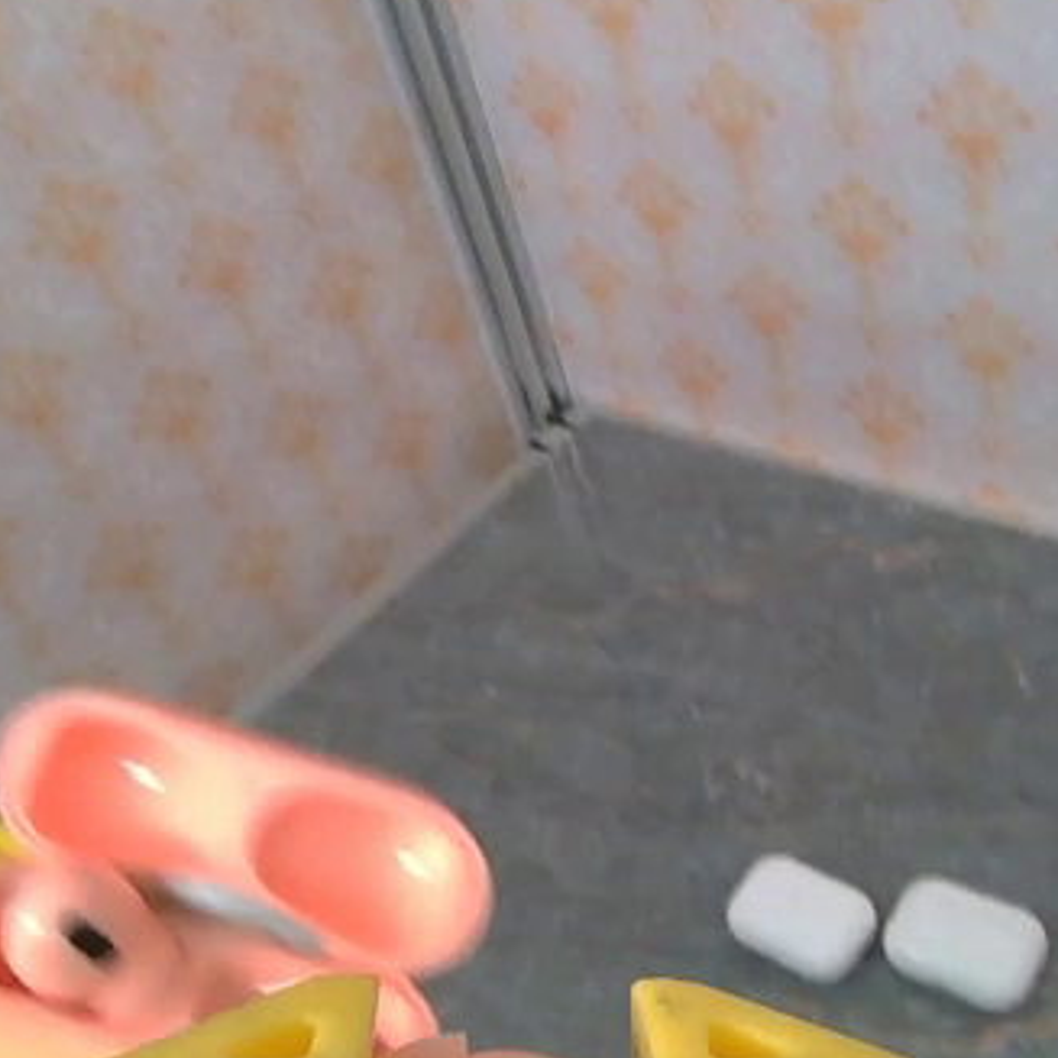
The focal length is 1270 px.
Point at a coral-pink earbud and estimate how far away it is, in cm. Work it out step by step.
Position in the image: (82, 936)
Endpoints: (2, 914), (179, 965)
Apparent size = sqrt((179 - 2)^2 + (965 - 914)^2) = 184 px
True size ≈ 2.0 cm
Distance = focal length * true size / apparent size = 1270 * 2.0 / 184 = 13.8 cm
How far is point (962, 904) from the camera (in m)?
0.519
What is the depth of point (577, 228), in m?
0.848
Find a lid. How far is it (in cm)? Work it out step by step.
Position in the image: (131, 784)
Endpoints: (223, 885), (273, 742)
Apparent size = sqrt((273 - 223)^2 + (885 - 742)^2) = 151 px
True size ≈ 1.7 cm
Distance = focal length * true size / apparent size = 1270 * 1.7 / 151 = 14.3 cm
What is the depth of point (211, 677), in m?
0.847
